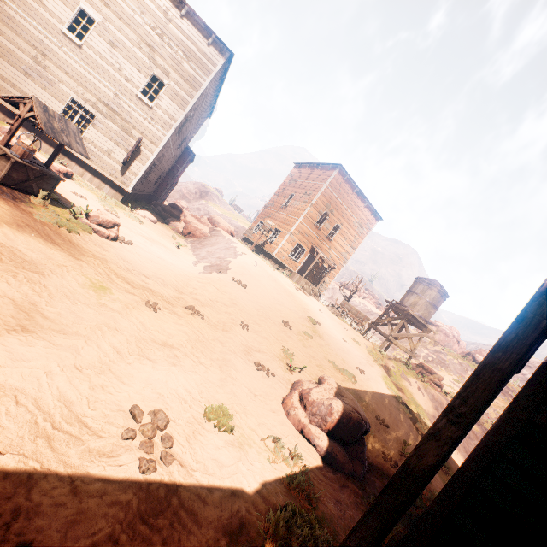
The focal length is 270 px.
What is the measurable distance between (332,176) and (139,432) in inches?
989

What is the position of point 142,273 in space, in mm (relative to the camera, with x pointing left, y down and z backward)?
(4107, -13, -8562)

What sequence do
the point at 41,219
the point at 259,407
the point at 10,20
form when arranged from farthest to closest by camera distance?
the point at 10,20
the point at 41,219
the point at 259,407

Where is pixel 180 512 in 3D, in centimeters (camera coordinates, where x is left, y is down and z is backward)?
(93, 241, -275)

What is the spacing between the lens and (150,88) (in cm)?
2561

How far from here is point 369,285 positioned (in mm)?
72062

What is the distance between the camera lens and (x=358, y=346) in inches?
719

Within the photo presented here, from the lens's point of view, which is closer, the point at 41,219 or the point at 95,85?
the point at 41,219

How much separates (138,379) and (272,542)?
2.68 meters

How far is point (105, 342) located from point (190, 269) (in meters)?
8.85

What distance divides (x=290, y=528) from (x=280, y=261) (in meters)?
22.8

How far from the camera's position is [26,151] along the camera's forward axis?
7.15 m

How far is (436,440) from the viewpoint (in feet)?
5.38

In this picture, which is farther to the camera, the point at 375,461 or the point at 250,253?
the point at 250,253

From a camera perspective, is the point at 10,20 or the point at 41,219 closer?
the point at 41,219

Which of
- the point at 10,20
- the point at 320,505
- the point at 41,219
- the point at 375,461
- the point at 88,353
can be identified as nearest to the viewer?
the point at 88,353

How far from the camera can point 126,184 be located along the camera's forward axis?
1634 centimetres

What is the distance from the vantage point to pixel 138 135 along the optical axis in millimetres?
15898

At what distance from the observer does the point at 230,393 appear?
5.66m

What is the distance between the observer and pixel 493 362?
1.64 metres

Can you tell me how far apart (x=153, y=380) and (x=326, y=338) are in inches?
466

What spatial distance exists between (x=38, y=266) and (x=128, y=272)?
2925 mm

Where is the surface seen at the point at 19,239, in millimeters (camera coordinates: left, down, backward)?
(4848, -644, -5215)
